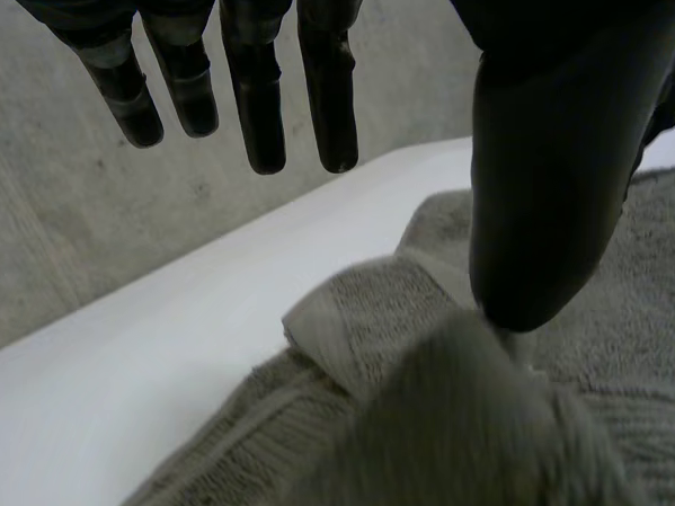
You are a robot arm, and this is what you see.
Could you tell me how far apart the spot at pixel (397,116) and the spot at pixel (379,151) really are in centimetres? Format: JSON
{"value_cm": 9.7}
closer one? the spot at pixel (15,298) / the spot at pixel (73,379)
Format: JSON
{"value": "spot at pixel (73,379)"}
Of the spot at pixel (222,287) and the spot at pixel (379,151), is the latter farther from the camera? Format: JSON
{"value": true}
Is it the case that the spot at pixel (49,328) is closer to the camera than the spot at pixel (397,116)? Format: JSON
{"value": true}
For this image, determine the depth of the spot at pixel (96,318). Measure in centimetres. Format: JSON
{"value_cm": 49.2}
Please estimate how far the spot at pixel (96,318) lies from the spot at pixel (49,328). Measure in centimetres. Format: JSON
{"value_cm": 6.2}
